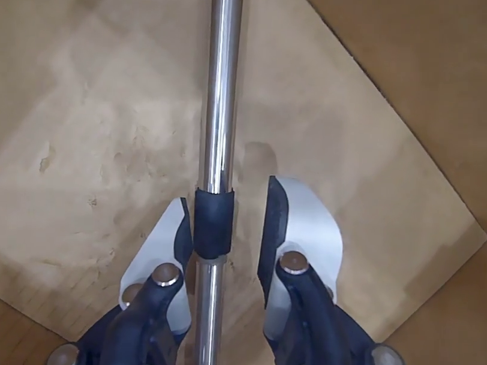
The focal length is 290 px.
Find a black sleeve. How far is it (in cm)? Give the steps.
Location: (213, 223)
Edge pixels: (211, 259), (215, 193)
Size in pixels = sqrt((215 - 211)^2 + (259 - 193)^2) = 66 px
True size: about 3.4 cm
Distance = focal length * true size / size in pixels = 290 * 3.4 / 66 = 14.9 cm
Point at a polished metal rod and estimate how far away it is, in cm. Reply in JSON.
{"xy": [223, 68], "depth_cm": 13.1}
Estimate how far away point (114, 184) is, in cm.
14.8
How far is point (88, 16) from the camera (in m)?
0.129
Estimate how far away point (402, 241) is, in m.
0.179
